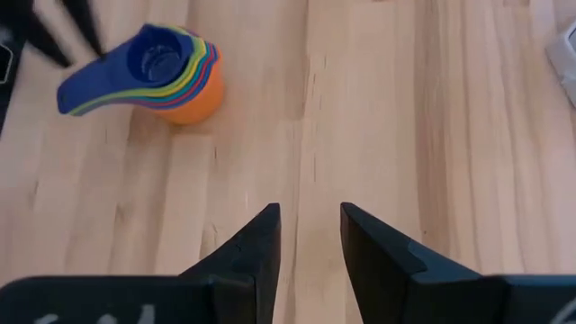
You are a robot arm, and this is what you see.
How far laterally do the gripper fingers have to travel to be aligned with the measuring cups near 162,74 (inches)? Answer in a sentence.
In the left-right direction, the measuring cups near 162,74 are displaced from the claw by 4.6 inches to the left.
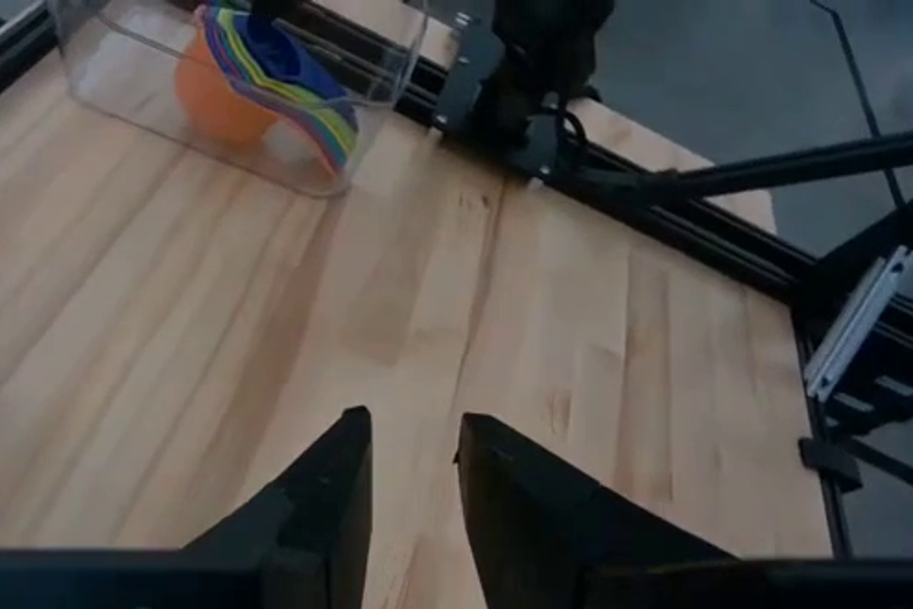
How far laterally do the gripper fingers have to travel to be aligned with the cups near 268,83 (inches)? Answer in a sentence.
In the left-right direction, the cups near 268,83 are displaced from the claw by 3.3 inches to the left.
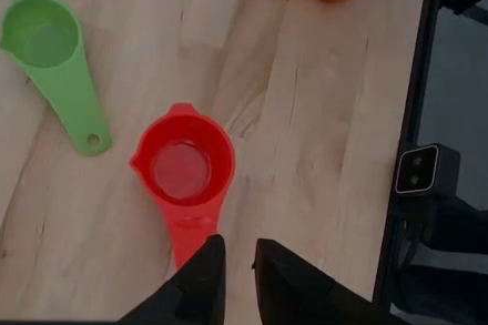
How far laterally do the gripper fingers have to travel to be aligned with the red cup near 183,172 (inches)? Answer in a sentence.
In the left-right direction, the red cup near 183,172 is displaced from the claw by 1.4 inches to the left.
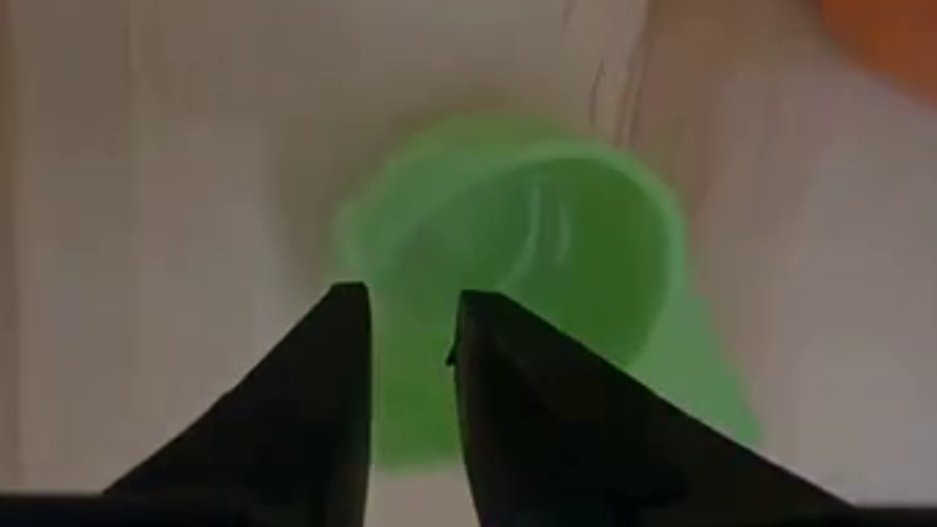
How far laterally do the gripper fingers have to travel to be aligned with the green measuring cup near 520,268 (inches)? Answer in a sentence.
In the left-right direction, the green measuring cup near 520,268 is displaced from the claw by 0.8 inches to the right.
